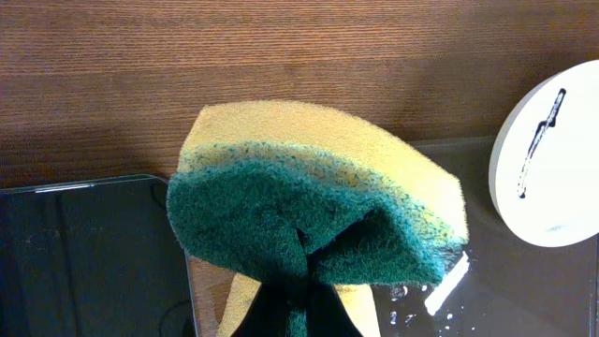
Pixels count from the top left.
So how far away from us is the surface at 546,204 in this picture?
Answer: ~0.34 metres
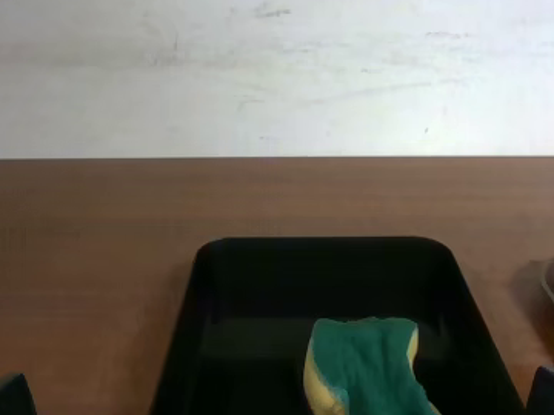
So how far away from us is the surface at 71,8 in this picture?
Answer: ~0.56 metres
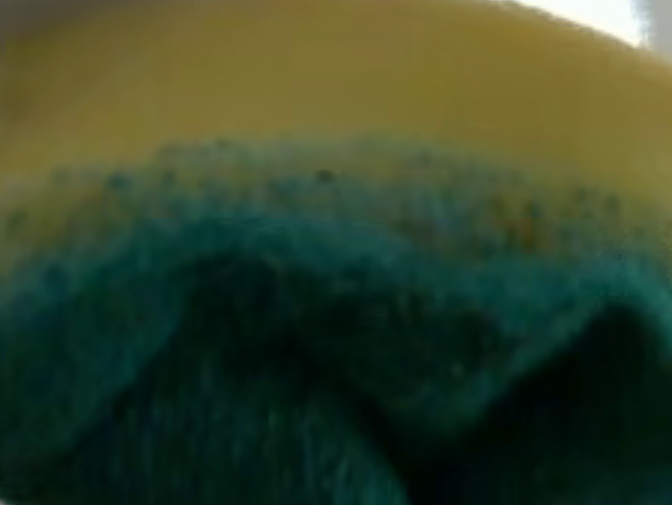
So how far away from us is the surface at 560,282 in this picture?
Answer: ~0.06 metres
